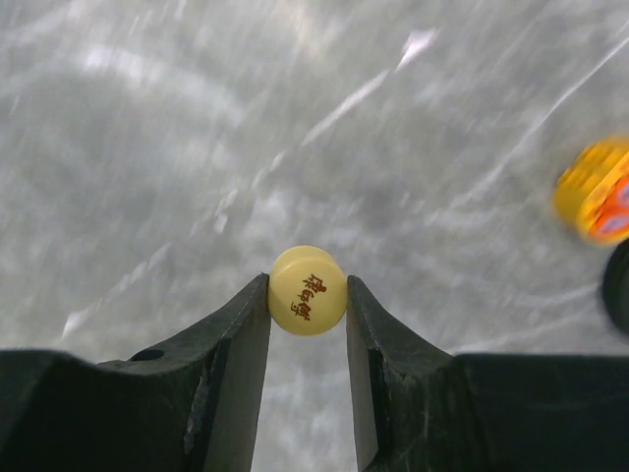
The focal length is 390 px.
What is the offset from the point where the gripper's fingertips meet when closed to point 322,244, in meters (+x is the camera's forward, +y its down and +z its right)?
(0.112, -0.012, 0.006)

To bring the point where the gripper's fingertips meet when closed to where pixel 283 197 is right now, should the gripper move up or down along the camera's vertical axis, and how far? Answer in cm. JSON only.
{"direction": "up", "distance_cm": 4.3}

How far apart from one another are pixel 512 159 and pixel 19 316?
0.362 meters

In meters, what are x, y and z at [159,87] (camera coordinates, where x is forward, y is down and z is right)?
(0.231, -0.088, -0.097)

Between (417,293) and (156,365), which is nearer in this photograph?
(156,365)

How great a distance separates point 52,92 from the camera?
232mm

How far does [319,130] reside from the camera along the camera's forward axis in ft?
0.780

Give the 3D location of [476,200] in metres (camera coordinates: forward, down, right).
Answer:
(0.251, -0.022, 0.101)

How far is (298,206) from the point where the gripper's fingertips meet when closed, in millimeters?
111

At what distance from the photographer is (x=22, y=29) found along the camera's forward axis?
222mm

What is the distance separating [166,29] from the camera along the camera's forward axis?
22.1 cm

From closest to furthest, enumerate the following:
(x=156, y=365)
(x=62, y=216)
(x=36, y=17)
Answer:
1. (x=156, y=365)
2. (x=36, y=17)
3. (x=62, y=216)

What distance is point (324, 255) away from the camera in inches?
5.62

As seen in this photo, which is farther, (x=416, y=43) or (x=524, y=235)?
(x=524, y=235)

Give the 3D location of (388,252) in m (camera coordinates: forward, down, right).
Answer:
(0.263, 0.012, 0.046)

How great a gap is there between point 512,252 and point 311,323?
18.3 cm

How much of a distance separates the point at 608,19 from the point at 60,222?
360mm

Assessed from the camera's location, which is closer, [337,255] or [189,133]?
[189,133]

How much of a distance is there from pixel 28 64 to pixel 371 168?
0.215m

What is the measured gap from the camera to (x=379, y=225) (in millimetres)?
257

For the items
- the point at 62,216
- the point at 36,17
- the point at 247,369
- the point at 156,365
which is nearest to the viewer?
the point at 156,365

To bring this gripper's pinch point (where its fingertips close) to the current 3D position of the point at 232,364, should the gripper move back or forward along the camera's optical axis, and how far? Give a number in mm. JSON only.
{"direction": "back", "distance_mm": 61}

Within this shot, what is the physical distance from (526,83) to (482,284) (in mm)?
132

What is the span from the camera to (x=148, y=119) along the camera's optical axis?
0.237 m

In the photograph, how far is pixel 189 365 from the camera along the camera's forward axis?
63 millimetres

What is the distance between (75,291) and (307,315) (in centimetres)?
22.0

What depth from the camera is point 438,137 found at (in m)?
0.239
